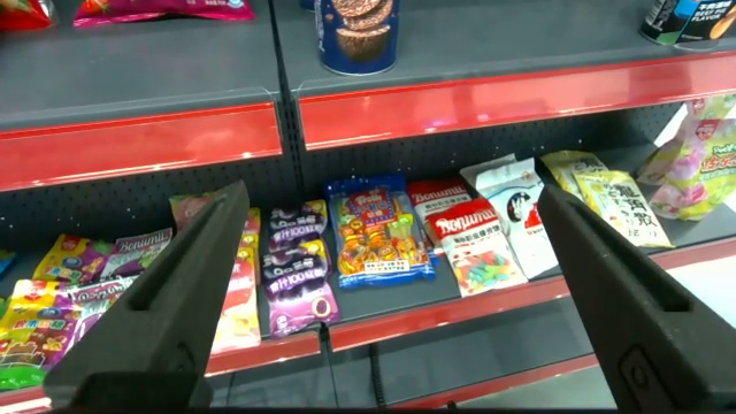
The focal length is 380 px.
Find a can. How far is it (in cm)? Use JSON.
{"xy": [357, 22], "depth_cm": 27.4}
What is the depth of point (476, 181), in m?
0.735
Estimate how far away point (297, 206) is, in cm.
75.6
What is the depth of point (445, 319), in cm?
65.4
